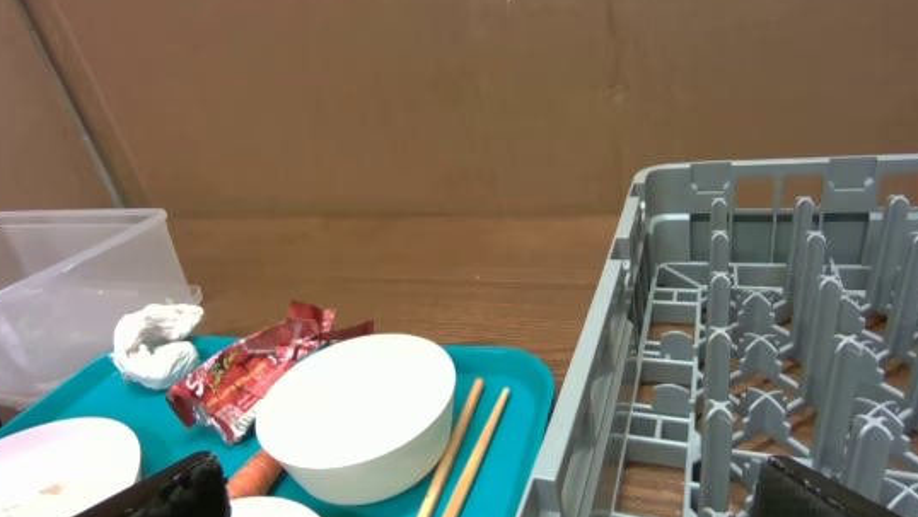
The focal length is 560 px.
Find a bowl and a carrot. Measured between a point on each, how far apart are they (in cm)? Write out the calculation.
Bowl: pixel (354, 412), depth ~ 33.3 cm
Carrot: pixel (251, 482), depth ~ 31.9 cm
Difference across the image ~ 6.8 cm
Depth difference = 33.3 - 31.9 = 1.4 cm
Total distance = sqrt(difference across the image**2 + depth difference**2) = sqrt(6.8**2 + 1.4**2) = 6.9 cm
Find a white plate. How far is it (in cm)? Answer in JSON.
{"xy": [77, 453], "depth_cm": 38.0}
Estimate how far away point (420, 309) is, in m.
0.51
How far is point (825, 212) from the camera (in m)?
0.41
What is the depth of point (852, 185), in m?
0.40
